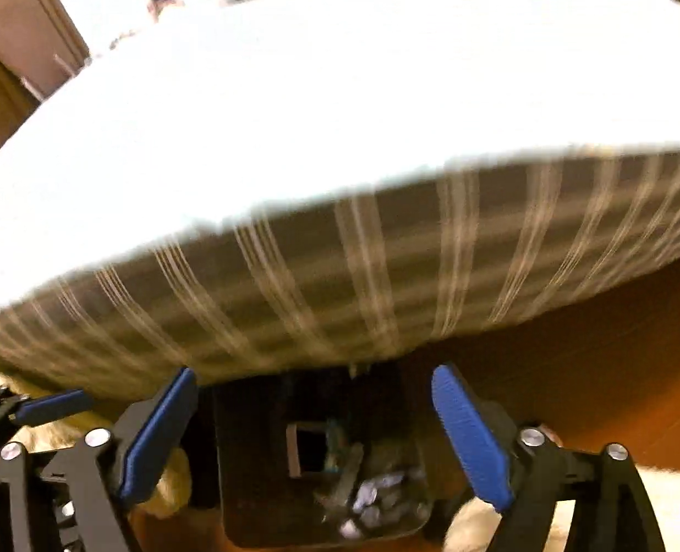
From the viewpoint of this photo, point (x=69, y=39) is 114.2 centimetres away.
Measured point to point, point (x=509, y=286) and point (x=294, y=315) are 12.1 centimetres apart.
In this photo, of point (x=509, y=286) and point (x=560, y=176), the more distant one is point (x=509, y=286).
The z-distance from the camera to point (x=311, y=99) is 10.9 centimetres.
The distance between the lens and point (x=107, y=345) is 17.6 centimetres.
